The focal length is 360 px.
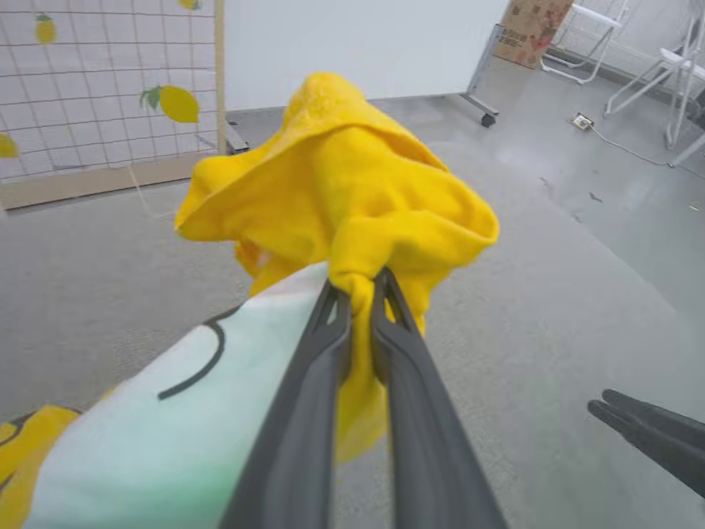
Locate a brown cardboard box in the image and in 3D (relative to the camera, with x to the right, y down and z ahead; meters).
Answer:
(531, 31), at (1.123, -1.461, 2.166)

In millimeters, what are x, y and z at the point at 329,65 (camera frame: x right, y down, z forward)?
(-72, -622, 1084)

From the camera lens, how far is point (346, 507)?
0.724ft

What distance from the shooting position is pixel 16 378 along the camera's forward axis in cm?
21.2

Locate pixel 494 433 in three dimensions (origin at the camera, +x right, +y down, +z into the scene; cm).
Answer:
(10.9, 13.0, 28.0)

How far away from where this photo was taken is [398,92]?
1.341 meters

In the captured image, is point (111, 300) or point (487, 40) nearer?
point (111, 300)

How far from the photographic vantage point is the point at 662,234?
1326mm

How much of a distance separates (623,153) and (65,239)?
2191 mm

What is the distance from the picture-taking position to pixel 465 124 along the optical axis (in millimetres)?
1578

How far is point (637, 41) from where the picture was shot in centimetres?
241.1

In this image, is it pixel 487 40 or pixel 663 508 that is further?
pixel 487 40

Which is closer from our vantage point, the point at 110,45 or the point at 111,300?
the point at 111,300

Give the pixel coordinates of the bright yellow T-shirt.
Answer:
(334, 184)

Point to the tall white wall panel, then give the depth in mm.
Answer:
[355,45], 1086 mm

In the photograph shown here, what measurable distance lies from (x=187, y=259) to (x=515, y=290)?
332 millimetres

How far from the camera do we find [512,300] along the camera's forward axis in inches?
14.92

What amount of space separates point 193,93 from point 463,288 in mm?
710

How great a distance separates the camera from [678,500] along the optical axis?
0.303 m

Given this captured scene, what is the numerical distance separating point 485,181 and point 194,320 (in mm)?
457
